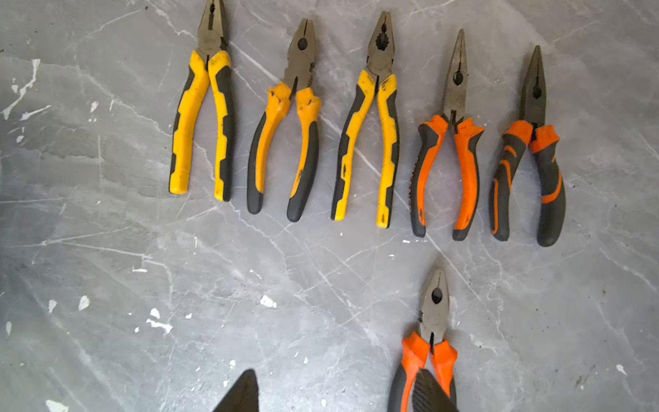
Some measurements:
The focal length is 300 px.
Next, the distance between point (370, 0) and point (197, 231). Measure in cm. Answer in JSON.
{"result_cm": 25.6}

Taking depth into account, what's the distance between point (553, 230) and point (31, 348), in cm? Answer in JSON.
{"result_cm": 46.2}

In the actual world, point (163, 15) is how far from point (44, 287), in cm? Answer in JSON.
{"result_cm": 25.8}

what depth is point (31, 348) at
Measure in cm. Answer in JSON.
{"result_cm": 26.2}

